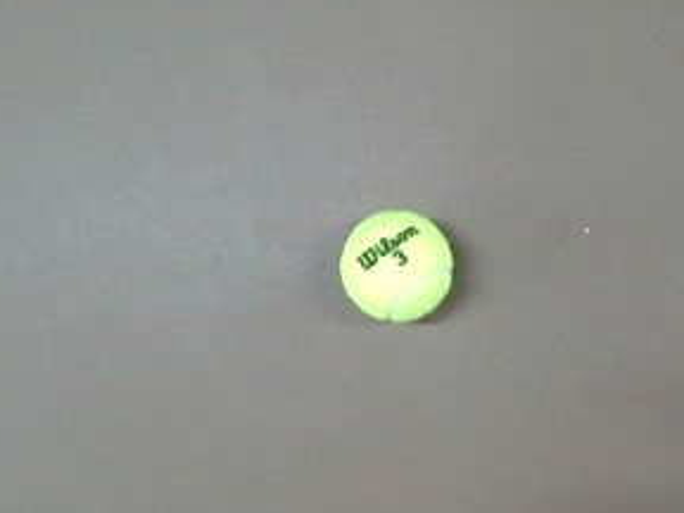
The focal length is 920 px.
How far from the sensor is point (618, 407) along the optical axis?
0.58 meters

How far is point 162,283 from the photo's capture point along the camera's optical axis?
2.088 feet

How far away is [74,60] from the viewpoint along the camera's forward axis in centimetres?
65.1

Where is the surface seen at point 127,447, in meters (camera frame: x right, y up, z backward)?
(-0.143, -0.130, -0.638)

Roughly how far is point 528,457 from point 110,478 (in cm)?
28.3

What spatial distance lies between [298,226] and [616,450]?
25.5 cm

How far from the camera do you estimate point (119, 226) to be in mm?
643

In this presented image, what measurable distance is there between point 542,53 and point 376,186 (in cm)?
13.7

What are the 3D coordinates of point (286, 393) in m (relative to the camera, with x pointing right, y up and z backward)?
(-0.036, -0.091, -0.619)

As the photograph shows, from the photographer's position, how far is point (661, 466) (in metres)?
0.57

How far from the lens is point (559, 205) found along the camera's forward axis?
59.0 cm

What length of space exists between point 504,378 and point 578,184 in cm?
13.5

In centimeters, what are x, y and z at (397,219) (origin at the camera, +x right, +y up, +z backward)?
(3.5, 2.1, -56.1)

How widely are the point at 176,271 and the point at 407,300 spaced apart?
16.9 cm

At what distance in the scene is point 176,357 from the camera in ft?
2.08

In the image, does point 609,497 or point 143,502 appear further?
point 143,502

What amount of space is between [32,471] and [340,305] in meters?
0.24

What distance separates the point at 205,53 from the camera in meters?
0.64

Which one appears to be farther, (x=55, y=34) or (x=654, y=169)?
(x=55, y=34)

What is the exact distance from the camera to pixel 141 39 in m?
0.64

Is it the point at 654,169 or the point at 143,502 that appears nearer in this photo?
the point at 654,169
